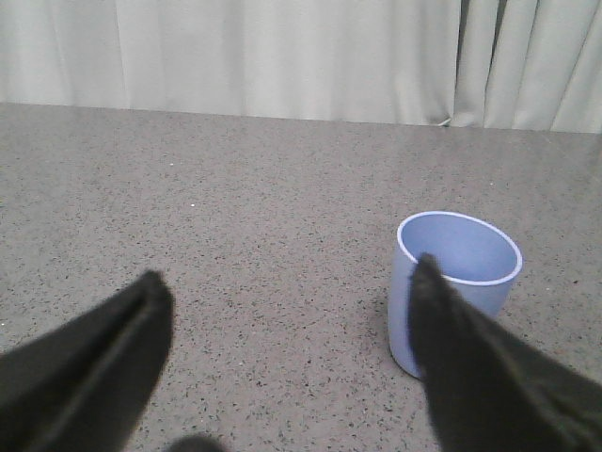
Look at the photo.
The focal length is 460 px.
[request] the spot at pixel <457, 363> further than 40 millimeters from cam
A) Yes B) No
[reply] A
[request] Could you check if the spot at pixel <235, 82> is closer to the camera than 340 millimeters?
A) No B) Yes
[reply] A
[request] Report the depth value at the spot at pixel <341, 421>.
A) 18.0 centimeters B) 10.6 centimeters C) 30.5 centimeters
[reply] C
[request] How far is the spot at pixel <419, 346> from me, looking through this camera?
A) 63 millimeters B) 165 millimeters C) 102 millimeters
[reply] C
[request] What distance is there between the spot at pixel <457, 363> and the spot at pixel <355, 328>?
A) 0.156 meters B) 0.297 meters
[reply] B
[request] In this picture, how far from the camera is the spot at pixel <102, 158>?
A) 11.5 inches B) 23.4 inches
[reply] B
